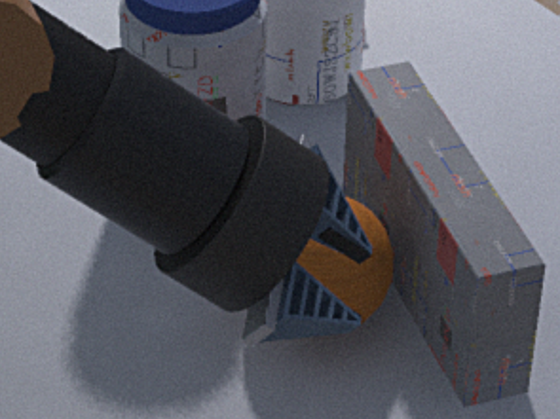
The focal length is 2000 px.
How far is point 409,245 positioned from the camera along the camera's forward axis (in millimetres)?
1067

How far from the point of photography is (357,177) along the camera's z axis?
1.13m

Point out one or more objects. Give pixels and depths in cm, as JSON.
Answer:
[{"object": "box", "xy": [445, 234], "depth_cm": 101.0}]

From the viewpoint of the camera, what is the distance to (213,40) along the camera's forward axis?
1081mm

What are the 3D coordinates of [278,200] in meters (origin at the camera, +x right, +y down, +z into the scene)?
(-0.001, -0.004, 0.873)

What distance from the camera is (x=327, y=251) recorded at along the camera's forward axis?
1029mm

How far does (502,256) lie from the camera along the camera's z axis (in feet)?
3.25

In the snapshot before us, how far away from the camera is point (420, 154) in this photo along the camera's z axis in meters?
1.05

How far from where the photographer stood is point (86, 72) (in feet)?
2.79

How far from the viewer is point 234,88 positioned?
1105 millimetres
